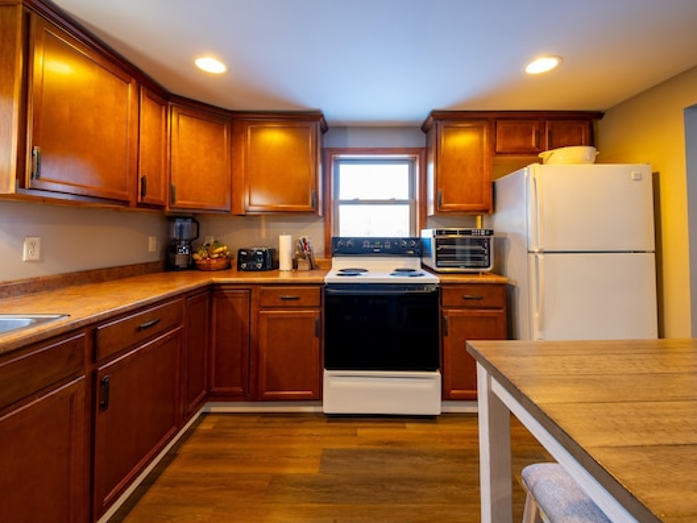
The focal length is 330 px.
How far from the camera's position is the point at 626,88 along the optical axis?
204cm

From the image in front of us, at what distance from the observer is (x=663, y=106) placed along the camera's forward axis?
1946mm

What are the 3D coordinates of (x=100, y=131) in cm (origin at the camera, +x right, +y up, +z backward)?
(-124, 66, -169)

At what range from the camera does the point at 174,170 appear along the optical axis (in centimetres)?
222

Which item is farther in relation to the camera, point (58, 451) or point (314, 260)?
point (314, 260)

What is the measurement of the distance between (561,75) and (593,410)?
6.99 feet

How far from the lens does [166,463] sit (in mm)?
1722

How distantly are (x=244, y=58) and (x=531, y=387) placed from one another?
2.03m

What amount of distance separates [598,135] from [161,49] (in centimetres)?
300

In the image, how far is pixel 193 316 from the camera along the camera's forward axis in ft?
6.41

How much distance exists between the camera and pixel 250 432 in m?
1.98

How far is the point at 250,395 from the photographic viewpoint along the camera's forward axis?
2162 mm

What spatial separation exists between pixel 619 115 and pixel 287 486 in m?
3.16

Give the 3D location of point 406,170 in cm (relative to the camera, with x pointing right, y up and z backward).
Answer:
(53, 81, -287)

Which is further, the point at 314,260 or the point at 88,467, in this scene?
the point at 314,260

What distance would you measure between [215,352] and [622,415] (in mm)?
2116

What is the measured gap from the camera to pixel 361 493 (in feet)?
4.90

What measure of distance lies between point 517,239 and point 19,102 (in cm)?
258

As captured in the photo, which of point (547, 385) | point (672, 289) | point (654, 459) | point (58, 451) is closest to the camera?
point (654, 459)

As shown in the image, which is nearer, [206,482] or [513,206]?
[206,482]

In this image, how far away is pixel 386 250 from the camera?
8.46 ft

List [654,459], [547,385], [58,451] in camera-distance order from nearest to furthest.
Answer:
[654,459]
[547,385]
[58,451]

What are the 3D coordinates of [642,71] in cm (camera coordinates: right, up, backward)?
(175, 112, -184)
